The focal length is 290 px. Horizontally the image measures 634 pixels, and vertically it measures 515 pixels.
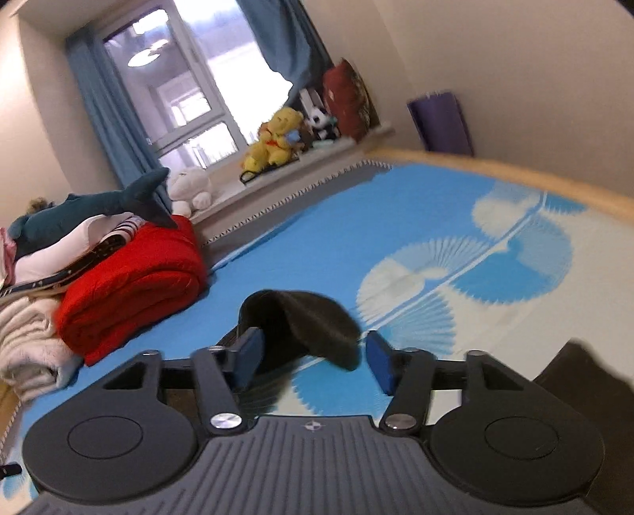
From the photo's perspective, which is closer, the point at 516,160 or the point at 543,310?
the point at 543,310

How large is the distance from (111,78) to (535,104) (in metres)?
2.361

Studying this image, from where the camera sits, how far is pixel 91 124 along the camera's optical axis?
1392 millimetres

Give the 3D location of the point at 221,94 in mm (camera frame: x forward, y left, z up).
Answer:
(1833, 683, 1260)

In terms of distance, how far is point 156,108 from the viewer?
176.4cm

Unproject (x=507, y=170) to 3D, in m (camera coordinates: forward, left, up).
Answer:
(0.644, -0.523, 0.256)

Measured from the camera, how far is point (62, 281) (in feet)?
2.724

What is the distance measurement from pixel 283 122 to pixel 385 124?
52.5cm

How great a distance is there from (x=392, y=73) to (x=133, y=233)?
1334 millimetres

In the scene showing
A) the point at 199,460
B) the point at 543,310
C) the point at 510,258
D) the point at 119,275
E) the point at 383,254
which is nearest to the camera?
the point at 199,460

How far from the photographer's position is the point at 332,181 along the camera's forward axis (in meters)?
1.338

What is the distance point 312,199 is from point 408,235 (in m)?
0.654

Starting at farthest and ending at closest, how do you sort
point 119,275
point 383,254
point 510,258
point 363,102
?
point 363,102, point 119,275, point 383,254, point 510,258

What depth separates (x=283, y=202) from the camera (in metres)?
1.380

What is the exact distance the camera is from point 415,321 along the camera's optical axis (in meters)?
0.435

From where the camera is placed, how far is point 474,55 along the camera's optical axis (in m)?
0.747

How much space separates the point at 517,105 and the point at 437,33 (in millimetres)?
436

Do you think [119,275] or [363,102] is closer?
[119,275]

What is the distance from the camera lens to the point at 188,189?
1.325 meters

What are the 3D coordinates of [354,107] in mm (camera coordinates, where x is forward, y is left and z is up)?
(1254, -190, 753)

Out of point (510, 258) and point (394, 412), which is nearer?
point (394, 412)

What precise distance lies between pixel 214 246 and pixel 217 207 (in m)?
0.196

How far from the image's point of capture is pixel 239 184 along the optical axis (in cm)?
149.7
